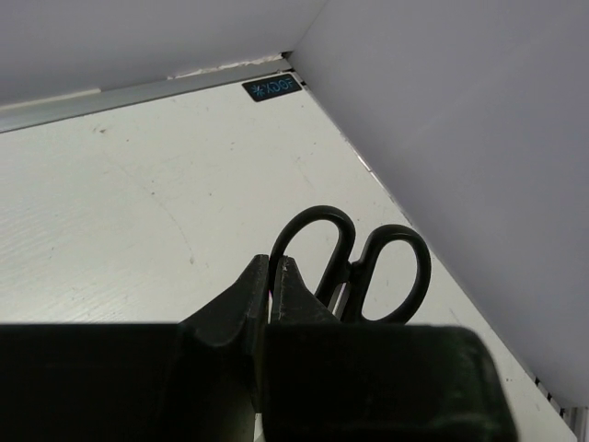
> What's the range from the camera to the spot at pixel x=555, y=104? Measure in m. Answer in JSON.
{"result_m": 0.431}
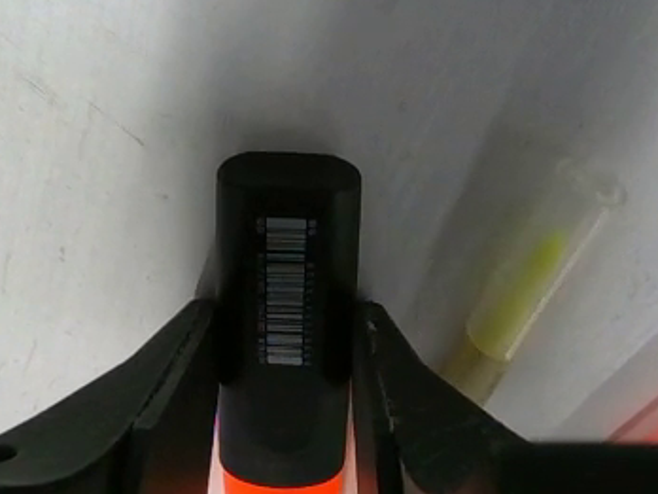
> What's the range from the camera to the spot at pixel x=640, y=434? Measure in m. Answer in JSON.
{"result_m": 0.170}
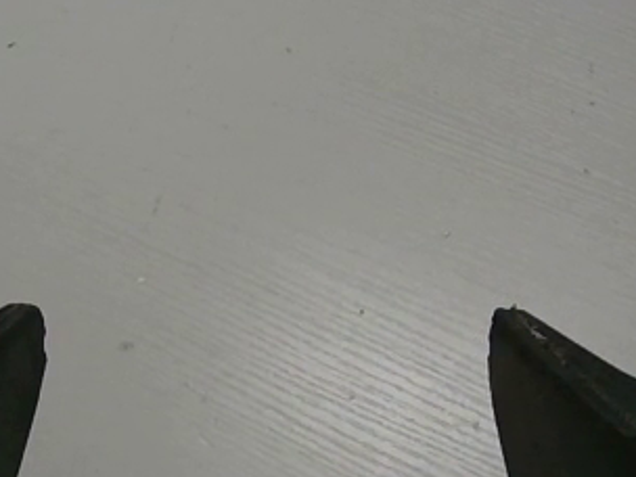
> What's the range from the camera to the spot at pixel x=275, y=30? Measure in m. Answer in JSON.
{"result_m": 0.399}
